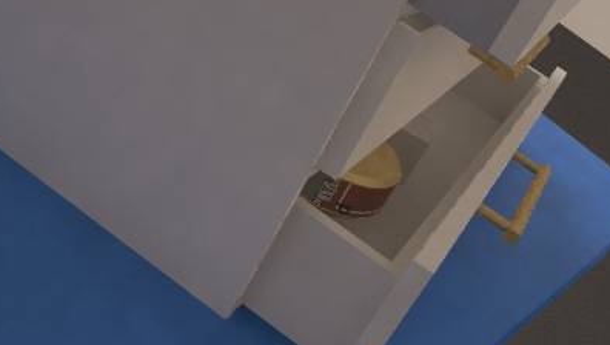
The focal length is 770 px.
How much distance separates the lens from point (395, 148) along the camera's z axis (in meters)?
0.571

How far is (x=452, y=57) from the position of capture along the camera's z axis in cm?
44.6

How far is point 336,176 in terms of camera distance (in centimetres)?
36.2

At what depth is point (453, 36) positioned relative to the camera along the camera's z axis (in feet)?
1.316

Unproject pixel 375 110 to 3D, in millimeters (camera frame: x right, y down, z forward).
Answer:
(31, -28, 343)

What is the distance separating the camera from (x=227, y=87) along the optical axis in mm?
363

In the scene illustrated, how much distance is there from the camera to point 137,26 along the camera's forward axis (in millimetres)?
374

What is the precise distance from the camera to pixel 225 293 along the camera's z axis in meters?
0.402

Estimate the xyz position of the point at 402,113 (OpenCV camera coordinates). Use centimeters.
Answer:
(5.3, -3.2, 41.3)

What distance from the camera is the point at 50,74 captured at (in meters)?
0.407

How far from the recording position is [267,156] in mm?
365

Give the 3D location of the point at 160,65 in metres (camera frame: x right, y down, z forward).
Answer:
(-0.068, -0.051, 0.375)
